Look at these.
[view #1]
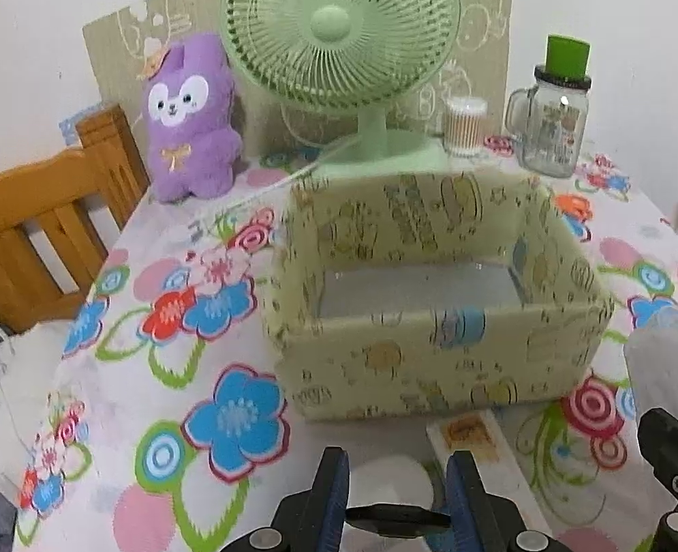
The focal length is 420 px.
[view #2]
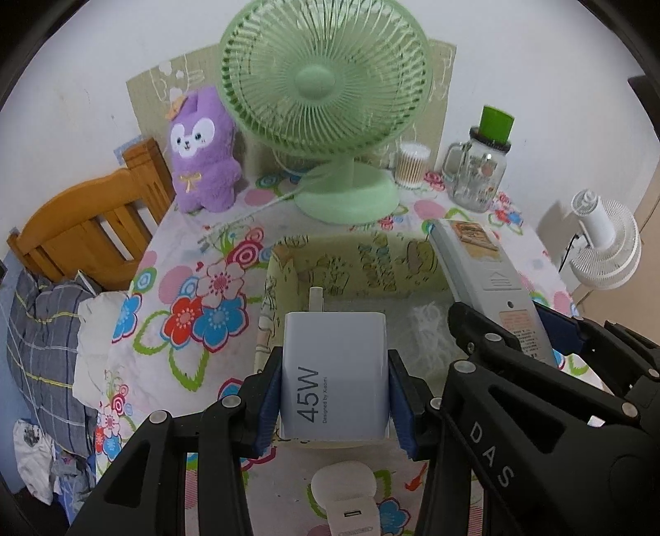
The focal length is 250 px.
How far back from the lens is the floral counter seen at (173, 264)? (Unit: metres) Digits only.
0.329
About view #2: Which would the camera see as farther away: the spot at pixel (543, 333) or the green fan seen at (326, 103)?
green fan seen at (326, 103)
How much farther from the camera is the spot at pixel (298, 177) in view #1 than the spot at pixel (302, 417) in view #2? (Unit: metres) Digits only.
0.450
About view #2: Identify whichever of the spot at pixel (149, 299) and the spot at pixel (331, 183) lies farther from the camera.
spot at pixel (331, 183)
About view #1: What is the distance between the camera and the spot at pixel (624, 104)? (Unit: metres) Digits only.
0.546
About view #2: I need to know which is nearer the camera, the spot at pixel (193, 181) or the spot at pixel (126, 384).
spot at pixel (126, 384)
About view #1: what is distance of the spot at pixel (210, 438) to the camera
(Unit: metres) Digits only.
0.277
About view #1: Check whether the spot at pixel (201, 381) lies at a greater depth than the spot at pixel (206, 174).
No
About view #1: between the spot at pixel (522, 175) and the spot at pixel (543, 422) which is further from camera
spot at pixel (522, 175)
